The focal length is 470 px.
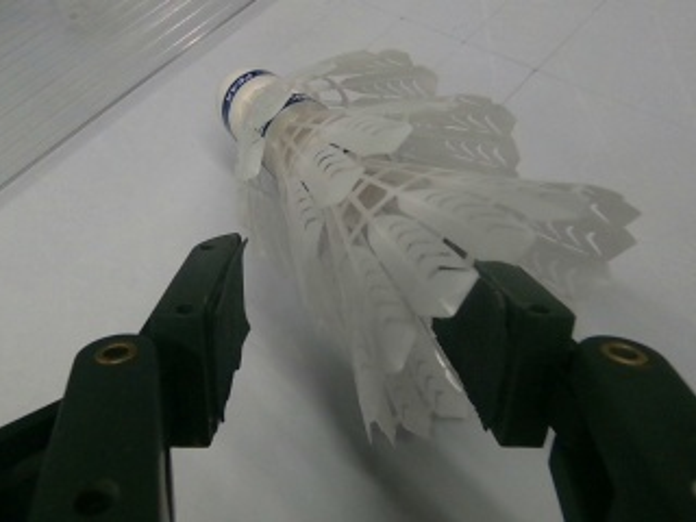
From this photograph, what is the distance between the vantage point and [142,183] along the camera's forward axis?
0.169 metres

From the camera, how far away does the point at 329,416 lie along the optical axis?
0.122 m

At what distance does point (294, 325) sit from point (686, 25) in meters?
0.177

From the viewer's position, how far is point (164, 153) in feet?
0.577

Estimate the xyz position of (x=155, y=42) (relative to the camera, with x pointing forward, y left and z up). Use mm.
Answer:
(210, 89, 101)

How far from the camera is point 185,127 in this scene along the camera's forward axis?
182 millimetres

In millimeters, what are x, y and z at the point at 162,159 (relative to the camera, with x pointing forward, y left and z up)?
(174, 71, 39)

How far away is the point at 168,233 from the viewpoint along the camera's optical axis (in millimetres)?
156

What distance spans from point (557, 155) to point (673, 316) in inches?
2.30

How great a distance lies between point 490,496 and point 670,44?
0.549ft

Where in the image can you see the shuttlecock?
[388, 196]

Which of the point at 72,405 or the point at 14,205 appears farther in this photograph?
the point at 14,205

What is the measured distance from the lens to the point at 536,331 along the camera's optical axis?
73 mm

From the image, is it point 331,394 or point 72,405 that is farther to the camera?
point 331,394

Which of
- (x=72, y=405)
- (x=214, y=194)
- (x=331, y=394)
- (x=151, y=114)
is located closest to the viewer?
(x=72, y=405)

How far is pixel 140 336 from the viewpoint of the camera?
0.231 ft

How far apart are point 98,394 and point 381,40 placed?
18.0cm

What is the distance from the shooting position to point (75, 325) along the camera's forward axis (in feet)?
0.465
